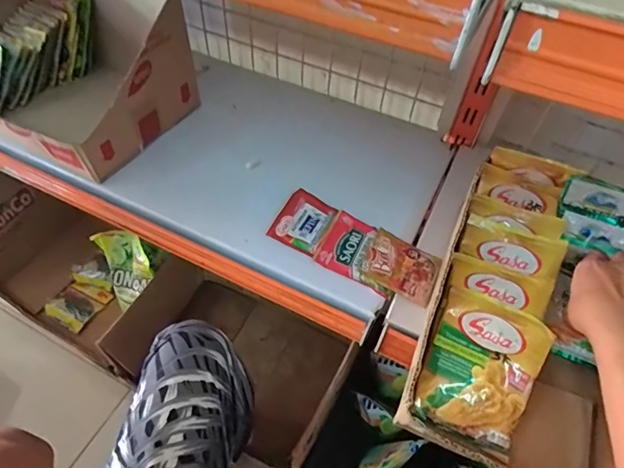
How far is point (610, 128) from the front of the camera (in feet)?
1.976

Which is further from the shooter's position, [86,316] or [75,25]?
[86,316]

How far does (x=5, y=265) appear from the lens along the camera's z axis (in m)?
1.033

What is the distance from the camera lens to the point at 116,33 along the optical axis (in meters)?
0.735

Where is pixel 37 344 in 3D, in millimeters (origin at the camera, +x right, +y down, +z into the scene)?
(-744, 299, 1189)

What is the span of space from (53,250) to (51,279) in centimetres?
9.9

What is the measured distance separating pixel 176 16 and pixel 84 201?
0.283 metres

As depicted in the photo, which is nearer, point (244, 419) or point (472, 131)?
point (244, 419)

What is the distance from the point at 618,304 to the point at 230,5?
738 millimetres

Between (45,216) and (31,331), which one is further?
(31,331)

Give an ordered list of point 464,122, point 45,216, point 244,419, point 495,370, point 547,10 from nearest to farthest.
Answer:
point 547,10
point 495,370
point 244,419
point 464,122
point 45,216

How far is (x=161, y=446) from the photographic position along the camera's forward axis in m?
0.470

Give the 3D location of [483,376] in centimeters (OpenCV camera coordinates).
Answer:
(15.9, 13.2, 40.6)

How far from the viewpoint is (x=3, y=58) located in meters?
0.668

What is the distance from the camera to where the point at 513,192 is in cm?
50.6

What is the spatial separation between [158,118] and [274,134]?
17.0 cm

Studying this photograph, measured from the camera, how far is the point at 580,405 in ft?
1.402

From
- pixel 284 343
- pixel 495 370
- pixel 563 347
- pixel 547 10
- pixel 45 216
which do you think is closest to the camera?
pixel 547 10

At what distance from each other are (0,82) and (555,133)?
0.839 metres

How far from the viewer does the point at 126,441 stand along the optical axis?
484 millimetres

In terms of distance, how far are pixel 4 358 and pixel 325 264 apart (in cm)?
109.3

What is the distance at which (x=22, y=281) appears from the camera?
3.549 ft

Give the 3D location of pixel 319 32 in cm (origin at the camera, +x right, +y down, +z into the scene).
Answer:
(1.1, -30.9, 67.2)
